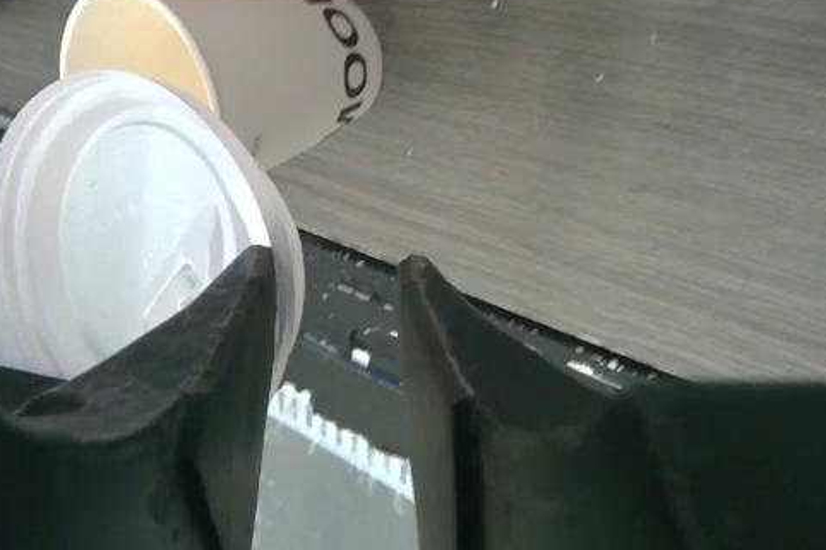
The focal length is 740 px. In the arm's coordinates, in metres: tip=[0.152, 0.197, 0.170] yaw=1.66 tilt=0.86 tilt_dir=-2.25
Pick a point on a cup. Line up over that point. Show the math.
Cup: at (269, 55)
Going straight down, the gripper lands at: (624, 121)
Error right in the image ≈ -0.099 m
Error up in the image ≈ 0.022 m
Image right, in the arm's axes = (cos(yaw), sin(yaw)) = (cos(1.66), sin(1.66)) = (-0.089, 0.996)
Image up, in the arm's axes = (-sin(yaw), cos(yaw)) = (-0.996, -0.089)
Move = error right * image right + error up * image up = -0.099 * (-0.089, 0.996) + 0.022 * (-0.996, -0.089) = (-0.013, -0.101) m
New position = tip + move = (0.152, 0.197) + (-0.013, -0.101) = (0.139, 0.096) m
Distance to move = sqrt((-0.013)^2 + (-0.101)^2) = 0.102 m
Already lined up (within 0.02 m)? 0.102 >= 0.02, so no
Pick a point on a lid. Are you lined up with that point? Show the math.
Lid: at (132, 197)
Going straight down, the gripper lands at: (624, 121)
Error right in the image ≈ -0.053 m
Error up in the image ≈ 0.006 m (measured in the arm's xy plane; from this camera angle, the point appears below the landing spot)
Image right, in the arm's axes = (cos(yaw), sin(yaw)) = (cos(1.66), sin(1.66)) = (-0.089, 0.996)
Image up, in the arm's axes = (-sin(yaw), cos(yaw)) = (-0.996, -0.089)
Move = error right * image right + error up * image up = -0.053 * (-0.089, 0.996) + 0.006 * (-0.996, -0.089) = (-0.001, -0.053) m
New position = tip + move = (0.152, 0.197) + (-0.001, -0.053) = (0.151, 0.144) m
Distance to move = sqrt((-0.001)^2 + (-0.053)^2) = 0.053 m
Lined up (within 0.02 m)? 0.053 >= 0.02, so no
